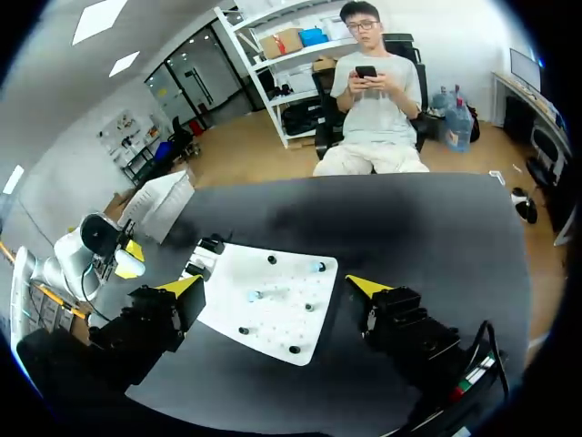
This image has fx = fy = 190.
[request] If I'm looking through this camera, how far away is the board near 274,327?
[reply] 0.230 meters
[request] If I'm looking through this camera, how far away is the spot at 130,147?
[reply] 2.987 meters
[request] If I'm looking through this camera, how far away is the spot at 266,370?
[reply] 0.193 meters
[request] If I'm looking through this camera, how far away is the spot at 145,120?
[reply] 3.296 meters
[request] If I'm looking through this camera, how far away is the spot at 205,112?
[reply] 3.862 meters
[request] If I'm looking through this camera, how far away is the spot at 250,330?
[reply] 0.238 meters
